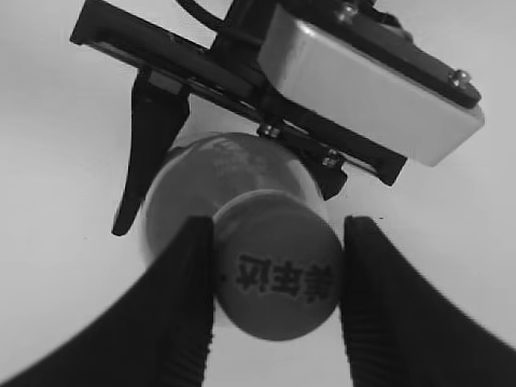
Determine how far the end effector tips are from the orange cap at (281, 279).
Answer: 0.012 m
